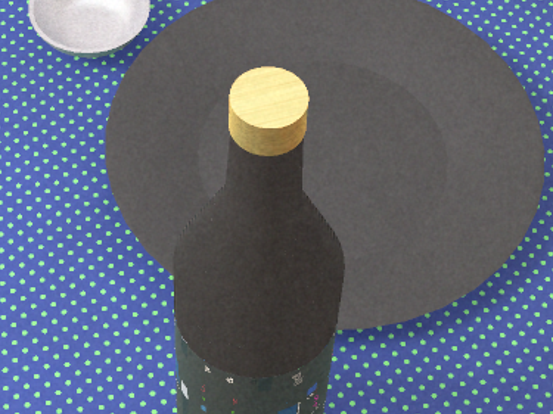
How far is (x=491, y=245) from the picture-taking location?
2.875 ft

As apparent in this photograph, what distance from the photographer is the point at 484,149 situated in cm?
92.5

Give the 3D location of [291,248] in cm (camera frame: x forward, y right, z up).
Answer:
(61.9, 0.6, -1.7)

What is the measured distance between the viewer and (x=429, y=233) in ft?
2.926

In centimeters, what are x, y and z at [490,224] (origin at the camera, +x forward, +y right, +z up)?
(88.8, 12.6, -1.1)

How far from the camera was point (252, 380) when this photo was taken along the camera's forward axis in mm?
670

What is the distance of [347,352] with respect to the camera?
0.850 m

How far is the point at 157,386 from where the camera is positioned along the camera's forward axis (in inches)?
32.76

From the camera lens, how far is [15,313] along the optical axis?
0.855 metres

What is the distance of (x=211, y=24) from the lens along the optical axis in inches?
38.06

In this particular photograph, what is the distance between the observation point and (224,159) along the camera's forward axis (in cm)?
92.0

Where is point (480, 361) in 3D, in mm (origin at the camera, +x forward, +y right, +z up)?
(850, 115, -88)
